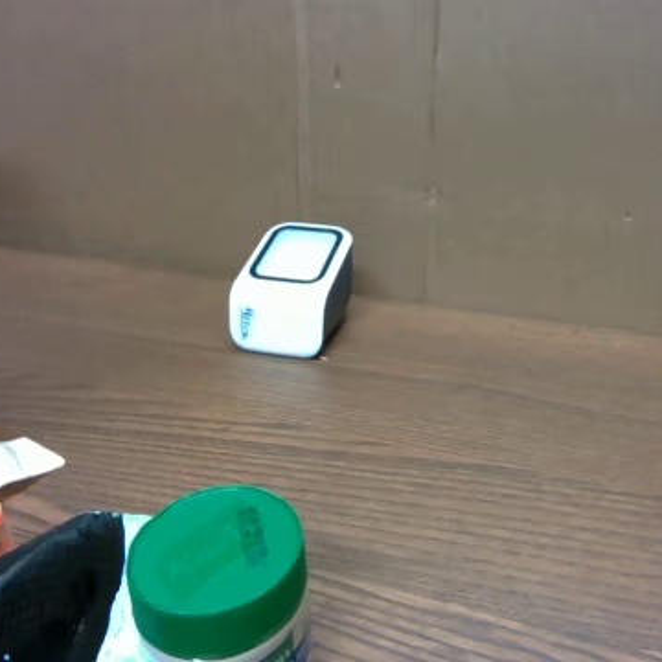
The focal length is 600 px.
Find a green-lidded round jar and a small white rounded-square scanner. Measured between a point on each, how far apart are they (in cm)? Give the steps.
Green-lidded round jar: at (216, 554), depth ≈ 22.4 cm
Small white rounded-square scanner: at (293, 284), depth ≈ 52.4 cm
Gap in the image plane ≈ 12.7 cm
Depth gap = 52.4 - 22.4 = 30.0 cm
Total distance = sqrt(gap in the image plane^2 + depth gap^2) = sqrt(12.7^2 + 30.0^2) = 32.6 cm
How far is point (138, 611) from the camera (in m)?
0.210
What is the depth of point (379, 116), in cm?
58.7
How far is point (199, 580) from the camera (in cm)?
21.3
